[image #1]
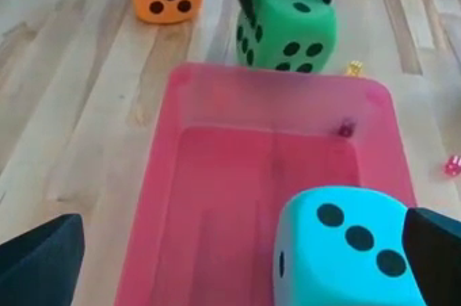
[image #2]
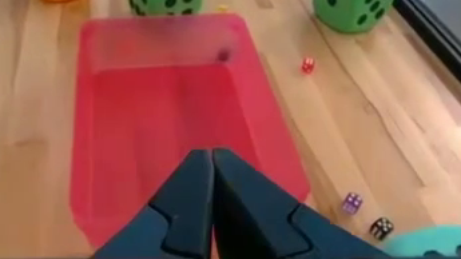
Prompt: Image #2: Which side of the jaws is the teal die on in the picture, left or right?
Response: Right

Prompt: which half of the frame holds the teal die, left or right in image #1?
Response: Right

